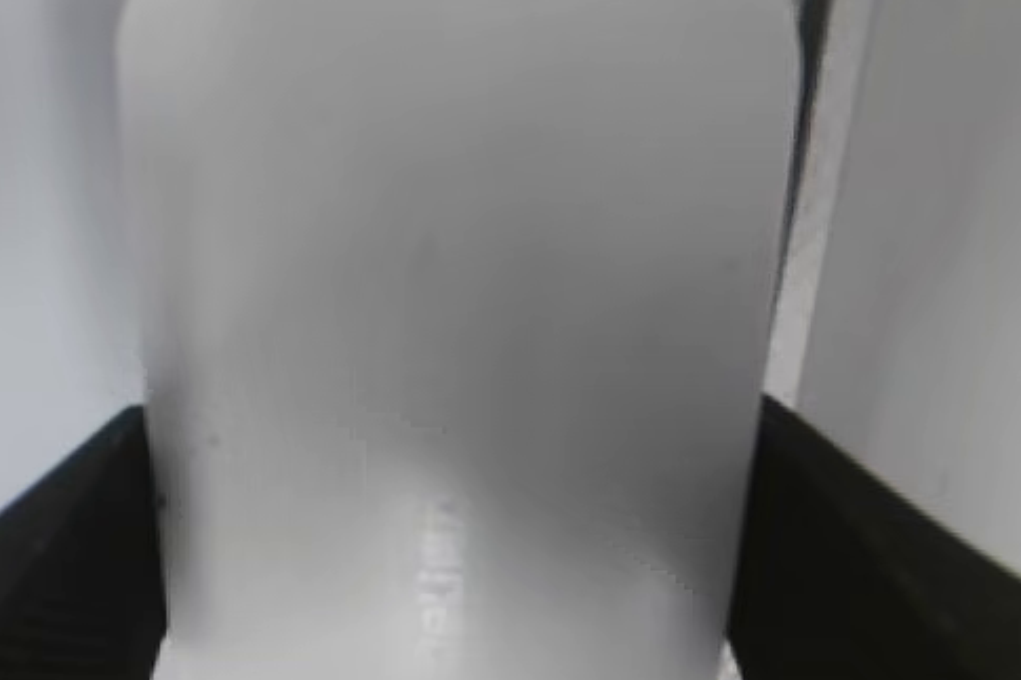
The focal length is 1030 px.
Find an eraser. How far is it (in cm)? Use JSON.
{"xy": [447, 207], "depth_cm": 9.3}
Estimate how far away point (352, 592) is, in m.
0.103
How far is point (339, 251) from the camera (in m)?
0.094
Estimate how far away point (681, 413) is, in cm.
9.9
